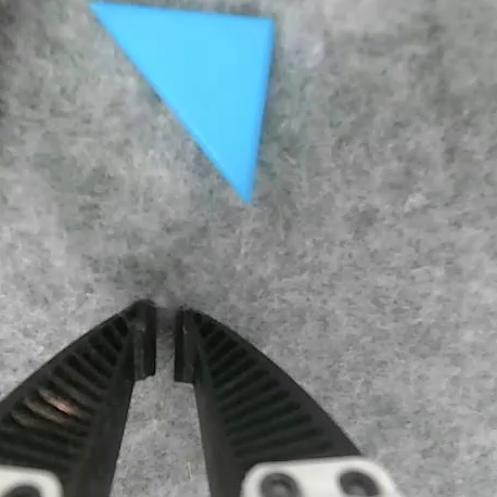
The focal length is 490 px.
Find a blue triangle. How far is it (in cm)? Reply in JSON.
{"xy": [206, 62], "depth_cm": 9.0}
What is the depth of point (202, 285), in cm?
11.5
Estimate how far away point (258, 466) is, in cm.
7.7
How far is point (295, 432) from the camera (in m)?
0.084
